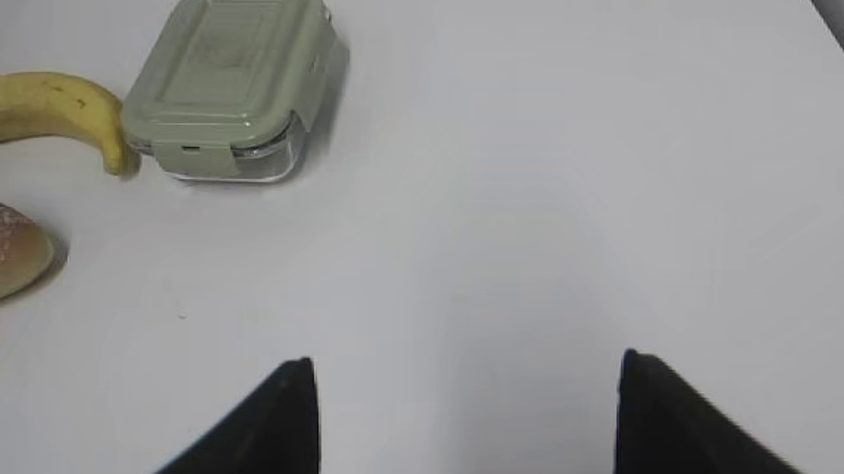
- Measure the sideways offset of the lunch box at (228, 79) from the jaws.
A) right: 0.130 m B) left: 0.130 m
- B
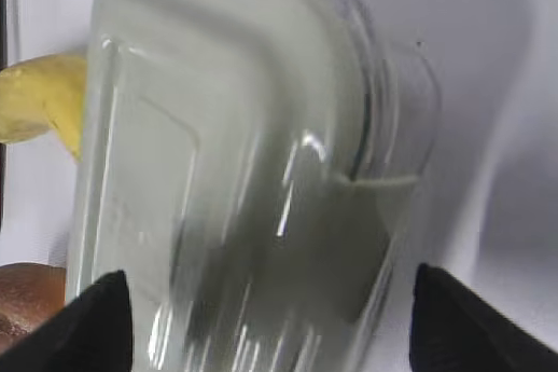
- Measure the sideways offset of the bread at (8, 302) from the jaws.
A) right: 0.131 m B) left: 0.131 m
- B
